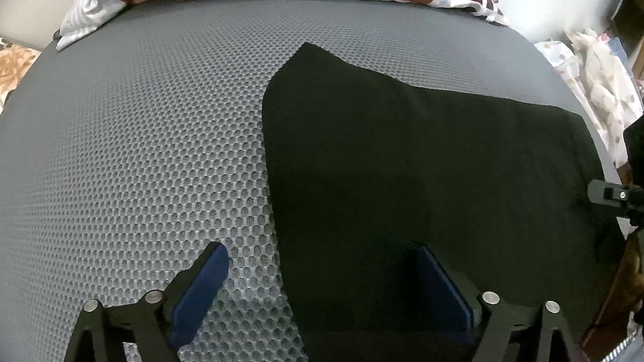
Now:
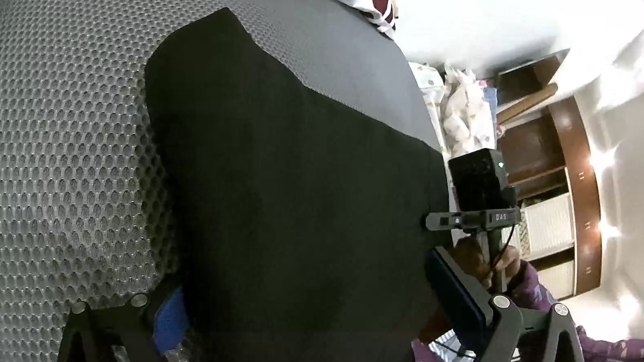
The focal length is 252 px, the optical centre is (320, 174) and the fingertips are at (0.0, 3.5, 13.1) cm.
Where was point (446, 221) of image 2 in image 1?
[610, 193]
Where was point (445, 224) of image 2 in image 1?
[609, 197]
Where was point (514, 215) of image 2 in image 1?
out of view
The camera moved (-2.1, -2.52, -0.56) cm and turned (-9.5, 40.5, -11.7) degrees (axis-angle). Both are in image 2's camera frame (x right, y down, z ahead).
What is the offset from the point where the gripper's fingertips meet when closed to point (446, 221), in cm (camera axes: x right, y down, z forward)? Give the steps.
Same point in image 1: (610, 193)
Lens distortion: too large to triangulate
Depth by eye ≈ 22.9 cm
Right of the camera ≈ 12.7 cm
Down from the camera ≈ 4.7 cm
From the fingertips = (right, down, depth) - fingertips = (12.7, 4.7, 22.9) - (0.0, 3.5, 13.1) = (12.7, 1.2, 9.8) cm
Between the fingers? no
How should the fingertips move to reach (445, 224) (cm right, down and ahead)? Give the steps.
Same point in image 1: (609, 197)
Lens distortion: too large to triangulate
Depth by eye ≈ 22.8 cm
Right of the camera ≈ 12.6 cm
Down from the camera ≈ 5.0 cm
From the fingertips = (right, down, depth) - fingertips = (12.6, 5.0, 22.8) - (0.0, 3.5, 13.1) = (12.6, 1.5, 9.7) cm
Between the fingers? no
